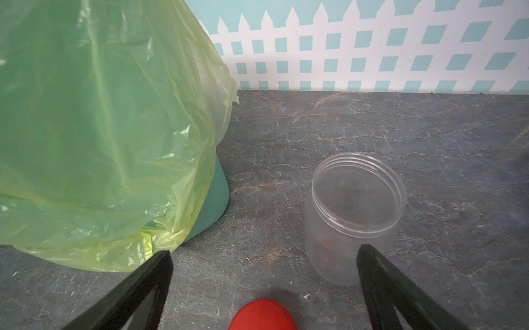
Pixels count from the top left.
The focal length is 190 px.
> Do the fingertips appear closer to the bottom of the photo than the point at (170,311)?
No.
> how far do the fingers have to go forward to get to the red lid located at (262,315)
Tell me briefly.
It's 3.3 cm.
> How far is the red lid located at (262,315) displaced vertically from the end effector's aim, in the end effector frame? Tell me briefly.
Offset is 11.4 cm down.
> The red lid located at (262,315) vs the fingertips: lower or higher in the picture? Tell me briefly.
The red lid located at (262,315) is lower in the picture.
